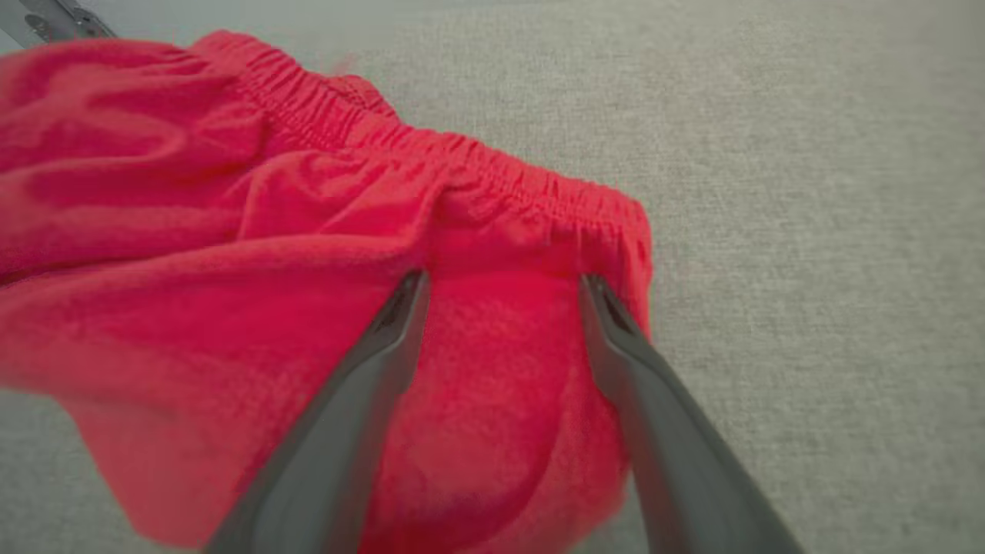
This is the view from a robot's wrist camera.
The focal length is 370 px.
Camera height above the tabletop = 106 millimeters.
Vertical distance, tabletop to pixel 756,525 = 41 millimeters.
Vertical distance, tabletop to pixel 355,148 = 18 millimeters.
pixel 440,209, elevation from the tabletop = 19 millimeters.
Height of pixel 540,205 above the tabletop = 19 millimeters.
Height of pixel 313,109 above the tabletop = 23 millimeters.
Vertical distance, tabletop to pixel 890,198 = 0 millimeters.
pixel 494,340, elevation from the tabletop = 0 millimeters.
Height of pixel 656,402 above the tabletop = 31 millimeters.
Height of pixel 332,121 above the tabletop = 21 millimeters.
